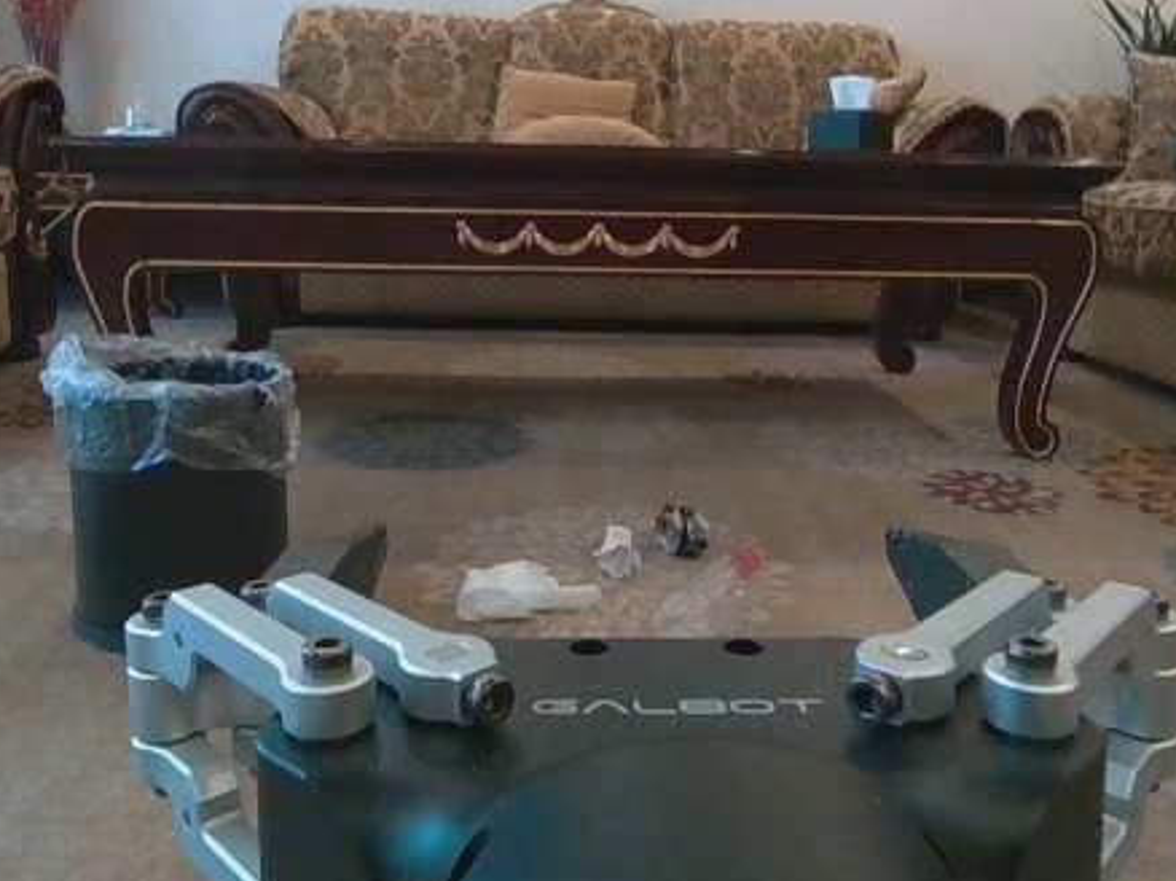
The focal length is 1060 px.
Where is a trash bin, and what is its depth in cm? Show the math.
Pixel: (175, 431)
Edge pixels: (74, 496), (287, 470)
Size in the image = √((287 − 74)² + (496 − 470)²) = 215 px
Actual size ≈ 20.6 cm
Depth = focal length × actual size / size in the image = 1060 × 20.6 / 215 = 101.6 cm
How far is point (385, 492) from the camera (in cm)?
156.3
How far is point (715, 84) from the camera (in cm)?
347.6
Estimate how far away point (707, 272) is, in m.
1.732
